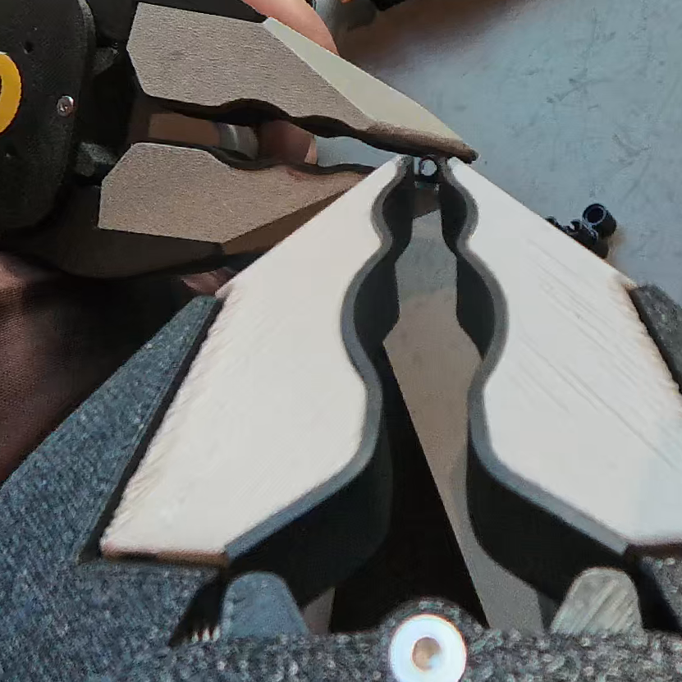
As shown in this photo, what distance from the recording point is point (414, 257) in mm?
224

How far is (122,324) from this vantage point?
12.28 inches

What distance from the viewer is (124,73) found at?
19.1cm

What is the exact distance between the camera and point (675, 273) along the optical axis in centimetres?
16.1

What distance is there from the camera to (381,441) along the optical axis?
0.077m

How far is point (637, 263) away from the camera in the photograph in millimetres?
169

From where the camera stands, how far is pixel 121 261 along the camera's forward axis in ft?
0.617

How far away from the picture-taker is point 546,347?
0.085m

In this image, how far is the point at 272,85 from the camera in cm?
16.1
